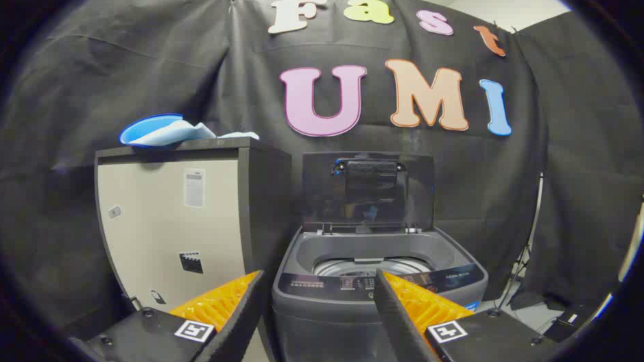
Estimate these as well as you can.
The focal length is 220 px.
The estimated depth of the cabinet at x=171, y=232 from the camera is 10.7 in.
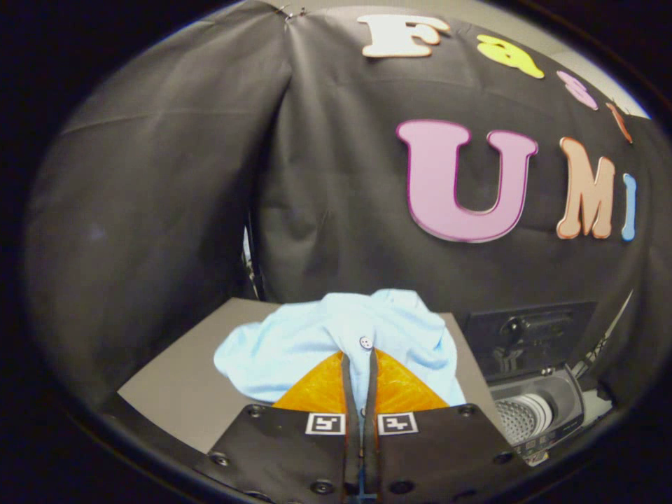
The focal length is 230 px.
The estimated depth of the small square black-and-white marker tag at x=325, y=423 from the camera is 2.2 in.
